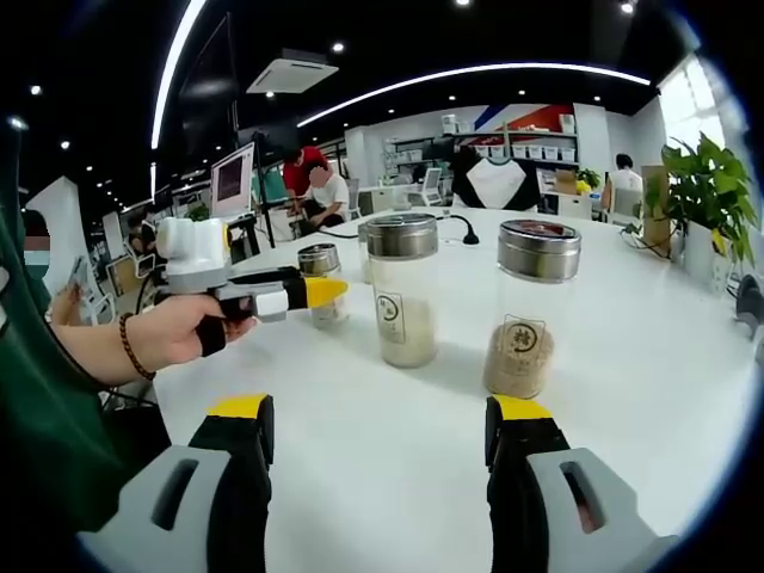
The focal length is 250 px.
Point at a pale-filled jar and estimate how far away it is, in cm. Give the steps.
Pixel: (402, 290)
Endpoints: (373, 290), (432, 290)
Apparent size = 432 − 373 = 59 px
True size ≈ 4.4 cm
Depth = focal length × true size / apparent size = 250 × 4.4 / 59 = 18.6 cm
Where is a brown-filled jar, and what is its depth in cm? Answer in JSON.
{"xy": [531, 308], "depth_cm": 12.4}
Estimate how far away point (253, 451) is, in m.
0.064
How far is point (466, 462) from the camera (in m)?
0.119
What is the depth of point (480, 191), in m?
1.148
